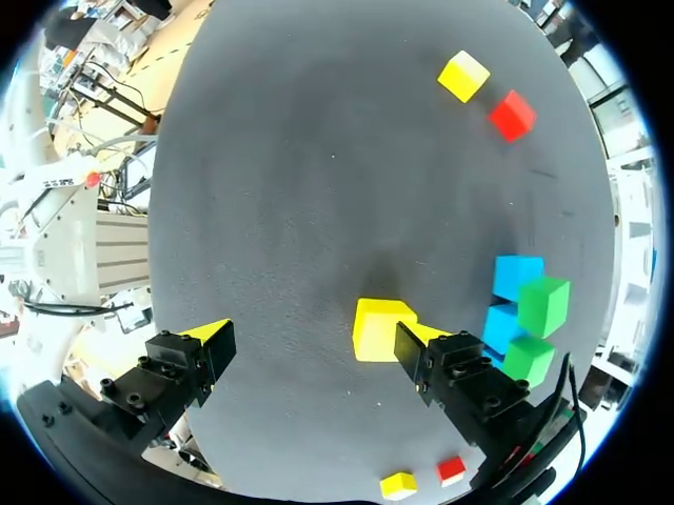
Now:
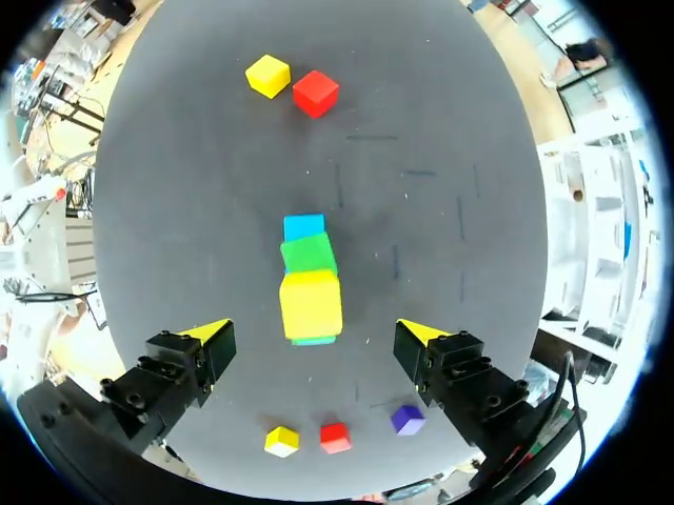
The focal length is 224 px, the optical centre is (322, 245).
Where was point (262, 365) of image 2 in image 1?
[423, 420]
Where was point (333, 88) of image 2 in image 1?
[534, 117]
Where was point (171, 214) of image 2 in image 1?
[335, 229]
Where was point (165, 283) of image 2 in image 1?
[308, 337]
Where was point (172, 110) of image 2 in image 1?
[317, 72]
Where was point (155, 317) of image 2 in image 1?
[272, 380]
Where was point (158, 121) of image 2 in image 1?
[291, 81]
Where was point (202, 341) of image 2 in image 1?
on the gripper
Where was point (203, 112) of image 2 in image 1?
[379, 87]
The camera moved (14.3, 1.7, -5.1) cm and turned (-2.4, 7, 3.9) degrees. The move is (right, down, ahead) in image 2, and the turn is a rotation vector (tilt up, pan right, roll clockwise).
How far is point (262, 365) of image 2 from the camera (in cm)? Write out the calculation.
Match in image 1: (423, 420)
Lens distortion: too large to triangulate
Estimated depth ≈ 20.2 cm
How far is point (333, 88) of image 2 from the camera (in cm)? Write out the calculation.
Match in image 1: (534, 117)
Lens distortion: too large to triangulate
Estimated depth ≈ 15.8 cm
